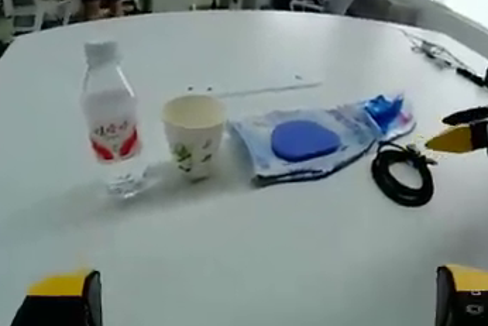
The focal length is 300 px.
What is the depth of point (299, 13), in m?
1.124
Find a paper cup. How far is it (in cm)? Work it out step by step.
Location: (193, 116)
Opposite edges: (189, 95), (205, 176)
Span in the image = √((205 − 189)² + (176 − 95)²) = 83 px
Real span ≈ 9.8 cm
Depth = focal length × real span / span in the image = 300 × 9.8 / 83 = 35.4 cm
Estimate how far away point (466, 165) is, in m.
0.457
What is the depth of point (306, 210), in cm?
33.5
